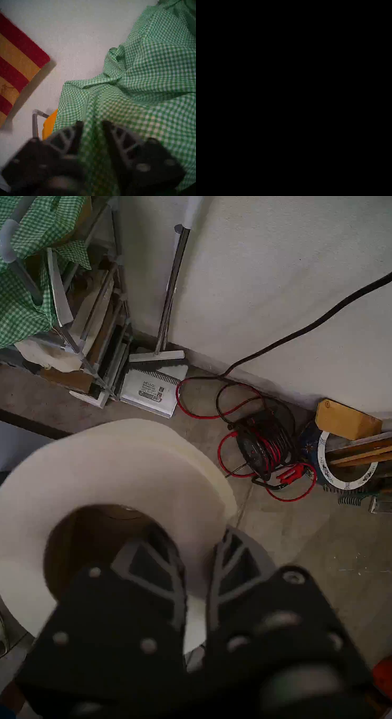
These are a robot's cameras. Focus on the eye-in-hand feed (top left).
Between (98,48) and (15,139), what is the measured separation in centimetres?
47.8

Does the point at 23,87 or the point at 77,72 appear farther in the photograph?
the point at 77,72

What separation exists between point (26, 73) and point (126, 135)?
311 millimetres

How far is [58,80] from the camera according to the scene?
323mm

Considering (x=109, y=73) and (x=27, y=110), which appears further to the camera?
(x=27, y=110)

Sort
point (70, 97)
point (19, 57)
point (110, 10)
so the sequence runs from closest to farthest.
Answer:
point (70, 97)
point (19, 57)
point (110, 10)

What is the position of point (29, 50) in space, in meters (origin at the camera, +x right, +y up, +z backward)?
(-0.197, 0.137, -0.239)

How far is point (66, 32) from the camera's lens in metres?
0.276

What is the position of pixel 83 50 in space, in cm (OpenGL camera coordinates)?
(-5.0, 16.5, -32.2)

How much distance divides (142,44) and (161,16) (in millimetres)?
86

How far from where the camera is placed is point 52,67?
29.8 centimetres

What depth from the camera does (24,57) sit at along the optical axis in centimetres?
24.1

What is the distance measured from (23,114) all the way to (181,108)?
41.5cm

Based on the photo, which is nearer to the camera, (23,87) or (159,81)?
(159,81)

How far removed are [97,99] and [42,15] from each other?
29.9 cm

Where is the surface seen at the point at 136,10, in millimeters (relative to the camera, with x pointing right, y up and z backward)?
(172, 382, -351)

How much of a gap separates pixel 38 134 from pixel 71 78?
0.214m

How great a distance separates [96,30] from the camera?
0.315 meters

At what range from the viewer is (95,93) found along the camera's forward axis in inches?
6.65

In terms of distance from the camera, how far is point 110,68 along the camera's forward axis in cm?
25.2

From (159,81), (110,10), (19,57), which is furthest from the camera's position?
(110,10)

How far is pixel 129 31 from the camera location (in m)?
0.377

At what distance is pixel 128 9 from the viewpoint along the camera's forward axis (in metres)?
0.335
